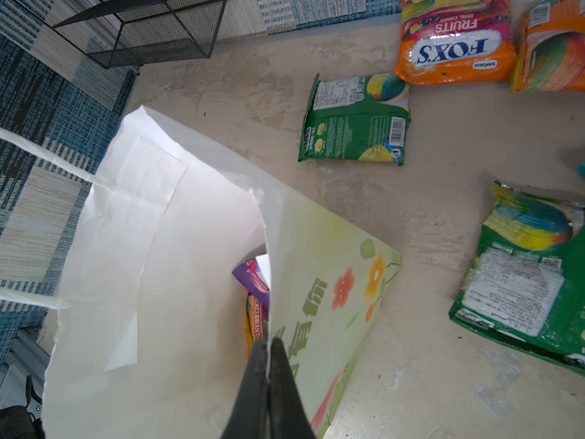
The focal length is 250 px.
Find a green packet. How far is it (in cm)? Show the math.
Position in the image: (357, 117)
Opposite edges: (304, 115), (409, 119)
Apparent span = sqrt((409 - 304)^2 + (119 - 115)^2) = 105 px
Actual span ≈ 14.6 cm
Distance = focal length * actual span / apparent span = 250 * 14.6 / 105 = 34.8 cm
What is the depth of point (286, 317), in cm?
9.2
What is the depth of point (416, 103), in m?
0.35
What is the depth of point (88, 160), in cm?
68.0
